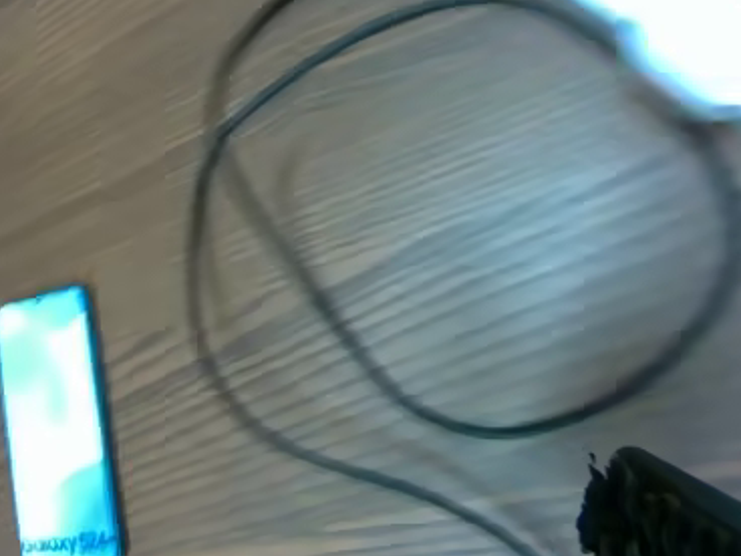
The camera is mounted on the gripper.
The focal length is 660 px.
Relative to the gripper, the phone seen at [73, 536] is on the left.
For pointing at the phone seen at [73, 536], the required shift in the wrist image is down.
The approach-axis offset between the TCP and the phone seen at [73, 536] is 0.194m.
